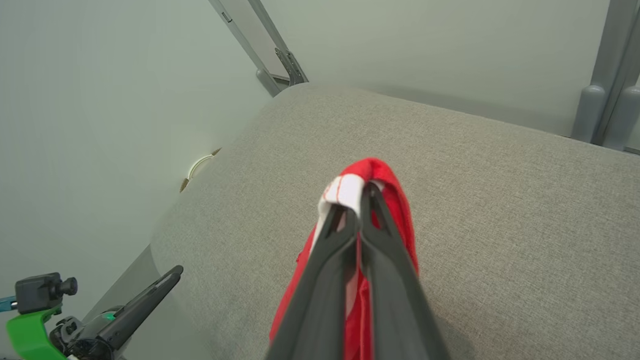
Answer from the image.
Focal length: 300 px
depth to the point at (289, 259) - 15.8 in
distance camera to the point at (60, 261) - 30.3 in
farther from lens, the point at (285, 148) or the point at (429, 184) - The point at (285, 148)
